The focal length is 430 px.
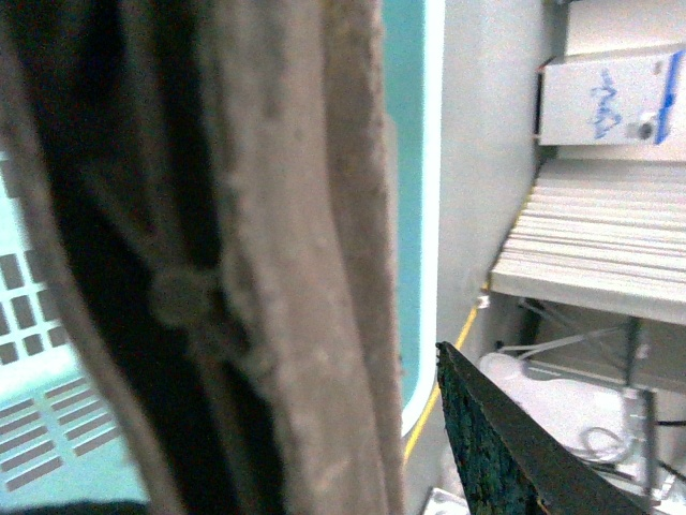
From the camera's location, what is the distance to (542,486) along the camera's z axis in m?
0.060

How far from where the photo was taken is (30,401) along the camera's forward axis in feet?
0.825

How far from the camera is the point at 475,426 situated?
0.255ft

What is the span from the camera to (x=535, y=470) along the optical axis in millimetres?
63

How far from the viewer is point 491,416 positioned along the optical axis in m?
0.074

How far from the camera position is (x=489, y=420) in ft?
0.241

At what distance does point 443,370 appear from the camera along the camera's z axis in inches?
3.77

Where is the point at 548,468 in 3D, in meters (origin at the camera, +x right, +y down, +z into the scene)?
(0.031, 0.031, 0.063)

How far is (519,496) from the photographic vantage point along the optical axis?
63 mm

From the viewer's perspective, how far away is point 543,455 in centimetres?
6.6
